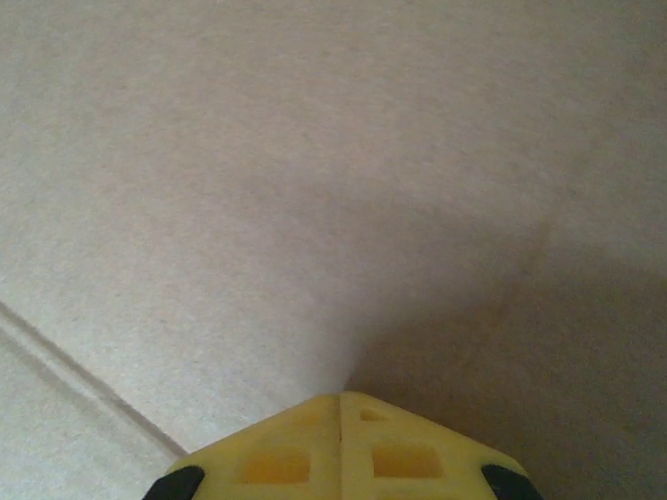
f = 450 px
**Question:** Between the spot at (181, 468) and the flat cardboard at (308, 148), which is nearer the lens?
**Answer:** It's the spot at (181, 468).

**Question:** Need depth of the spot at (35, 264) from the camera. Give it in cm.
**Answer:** Estimated at 12.5 cm.

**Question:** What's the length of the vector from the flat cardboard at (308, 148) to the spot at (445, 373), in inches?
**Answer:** They're about 2.4 in apart.

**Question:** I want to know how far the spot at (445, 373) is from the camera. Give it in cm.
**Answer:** I'd estimate 9.5 cm.

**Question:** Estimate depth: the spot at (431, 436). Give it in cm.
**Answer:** Estimated at 7.1 cm.

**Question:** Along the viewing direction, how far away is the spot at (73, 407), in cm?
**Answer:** Approximately 11.6 cm.

